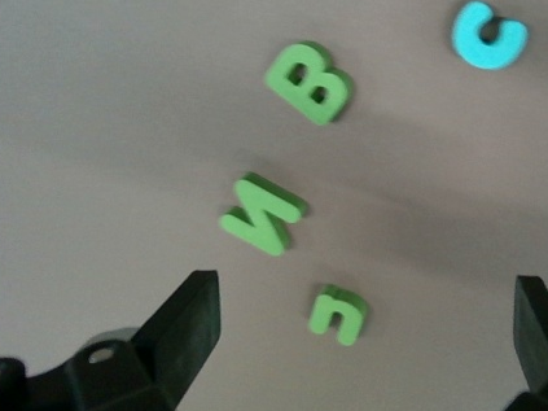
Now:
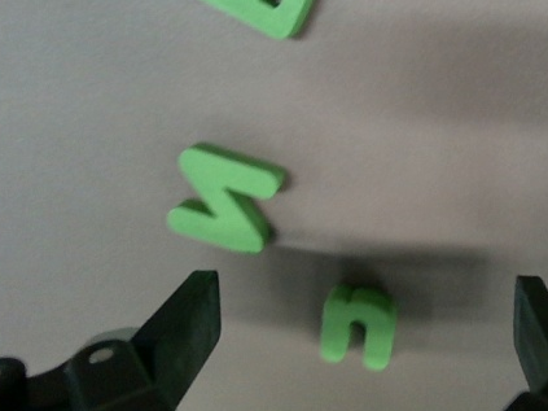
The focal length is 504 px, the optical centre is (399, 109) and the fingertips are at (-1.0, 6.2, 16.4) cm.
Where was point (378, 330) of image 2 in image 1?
[350, 320]
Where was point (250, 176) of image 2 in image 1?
[282, 206]
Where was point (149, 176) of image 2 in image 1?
[211, 188]
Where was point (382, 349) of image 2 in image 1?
[352, 332]
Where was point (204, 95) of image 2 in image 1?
[258, 147]
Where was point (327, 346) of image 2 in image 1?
[314, 323]
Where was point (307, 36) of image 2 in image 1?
[339, 124]
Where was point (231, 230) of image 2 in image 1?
[263, 237]
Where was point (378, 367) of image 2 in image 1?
[347, 343]
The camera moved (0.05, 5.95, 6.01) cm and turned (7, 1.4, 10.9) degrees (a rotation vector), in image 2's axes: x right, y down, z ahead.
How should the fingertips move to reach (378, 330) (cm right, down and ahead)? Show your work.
Match in image 1: (350, 320)
Lens distortion: small
With the camera's turn undone = (350, 320) rotated by (-7, -1.4, -10.9) degrees = (384, 404)
Shift in y = 404 - 330 = 74 px
Pixels from centre = 404 - 109 = 295 px
Depth = (focal length · move down - pixels from centre · move ahead) / shift = (504 · 5.95 - 295 · 6.01) / 74 = (2998.8 - 1772.95) / 74 = 1225.85 / 74 = 16.6 cm
Right of the camera = (x - centre x) · depth / focal length = (378 - 399) · 16.6 / 504 = -0.7 cm
Down from the camera = (y - centre y) · depth / focal length = (330 - 109) · 16.6 / 504 = 7.3 cm
Offset = (right, down, depth) - fingertips = (-0.7, 7.3, 16.6) - (-1.0, 6.2, 16.4) = (0.3, 1.1, 0.2) cm
Between the fingers? maybe
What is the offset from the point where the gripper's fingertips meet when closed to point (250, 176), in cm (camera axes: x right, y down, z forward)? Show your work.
Match in image 1: (282, 206)
Lens distortion: small
With the camera's turn undone = (282, 206) rotated by (-7, -1.4, -10.9) degrees = (292, 295)
Shift in y = 295 - 176 = 119 px
Pixels from centre = 295 - 109 = 186 px
Depth = (focal length · move down - pixels from centre · move ahead) / shift = (504 · 5.95 - 186 · 6.01) / 119 = (2998.8 - 1117.86) / 119 = 1880.94 / 119 = 15.8 cm
Right of the camera = (x - centre x) · depth / focal length = (250 - 399) · 15.8 / 504 = -4.7 cm
Down from the camera = (y - centre y) · depth / focal length = (176 - 109) · 15.8 / 504 = 2.1 cm
Offset = (right, down, depth) - fingertips = (-4.7, 2.1, 15.8) - (-1.0, 6.2, 16.4) = (-3.7, -4.1, -0.6) cm
Between the fingers? no
